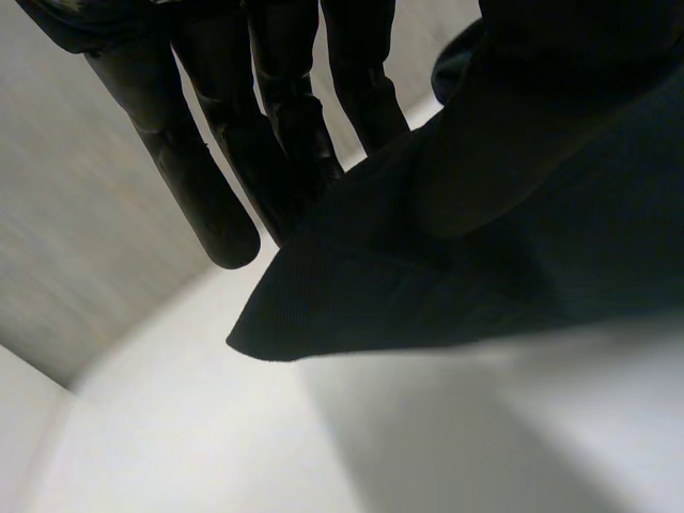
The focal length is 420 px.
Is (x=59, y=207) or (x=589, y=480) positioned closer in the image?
(x=589, y=480)

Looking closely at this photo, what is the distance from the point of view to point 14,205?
533mm

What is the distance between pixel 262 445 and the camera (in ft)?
0.914

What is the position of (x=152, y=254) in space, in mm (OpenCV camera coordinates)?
(-278, -8, 609)

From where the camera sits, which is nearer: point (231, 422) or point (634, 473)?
point (634, 473)

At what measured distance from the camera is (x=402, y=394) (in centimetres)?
24.5

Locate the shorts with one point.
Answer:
[449, 278]

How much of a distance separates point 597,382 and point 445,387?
0.076 m

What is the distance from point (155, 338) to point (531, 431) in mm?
496

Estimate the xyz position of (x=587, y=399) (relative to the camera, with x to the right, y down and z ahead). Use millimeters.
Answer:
(108, 62, 184)

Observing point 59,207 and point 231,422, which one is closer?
point 231,422

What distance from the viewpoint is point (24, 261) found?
55.6 centimetres

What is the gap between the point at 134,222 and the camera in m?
0.588

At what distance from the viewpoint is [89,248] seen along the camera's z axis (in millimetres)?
578

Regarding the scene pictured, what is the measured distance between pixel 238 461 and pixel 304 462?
58 mm

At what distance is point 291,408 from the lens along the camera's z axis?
291 mm

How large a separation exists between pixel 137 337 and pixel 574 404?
0.583 meters

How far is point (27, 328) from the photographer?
1.910ft
